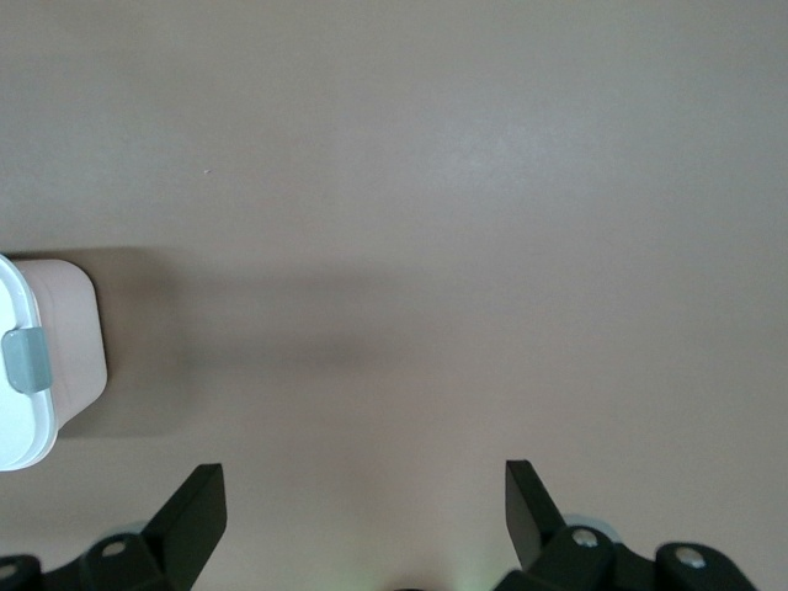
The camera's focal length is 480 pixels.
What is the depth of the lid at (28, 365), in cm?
51.5
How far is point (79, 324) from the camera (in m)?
0.562
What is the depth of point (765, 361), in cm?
59.5
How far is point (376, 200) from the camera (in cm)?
57.8
